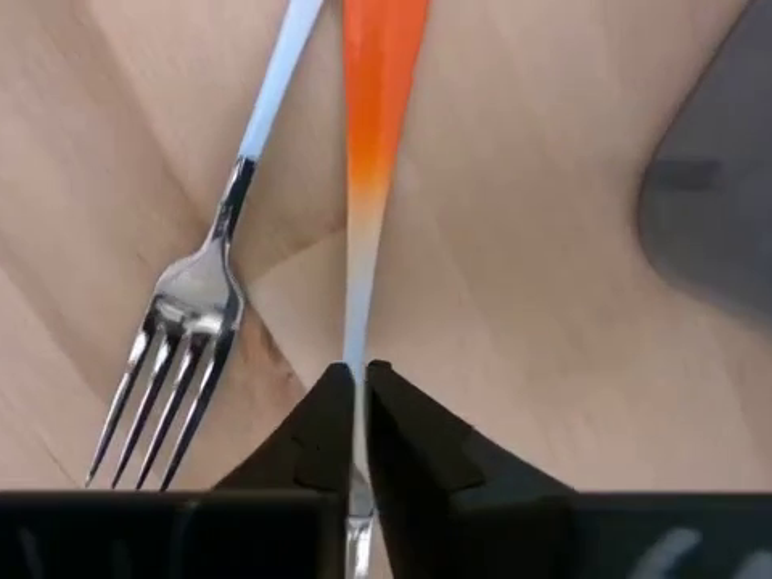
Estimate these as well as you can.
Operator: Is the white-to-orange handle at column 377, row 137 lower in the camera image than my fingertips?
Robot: No.
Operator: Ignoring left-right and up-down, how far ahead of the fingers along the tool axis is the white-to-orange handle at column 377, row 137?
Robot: About 0.5 in.
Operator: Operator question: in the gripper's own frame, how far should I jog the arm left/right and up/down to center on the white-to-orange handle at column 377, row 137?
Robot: Right: 0.1 in, up: 1.9 in.
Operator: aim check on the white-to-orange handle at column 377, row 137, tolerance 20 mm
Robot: No
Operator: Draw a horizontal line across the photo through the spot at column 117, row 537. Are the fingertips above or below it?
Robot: Above.
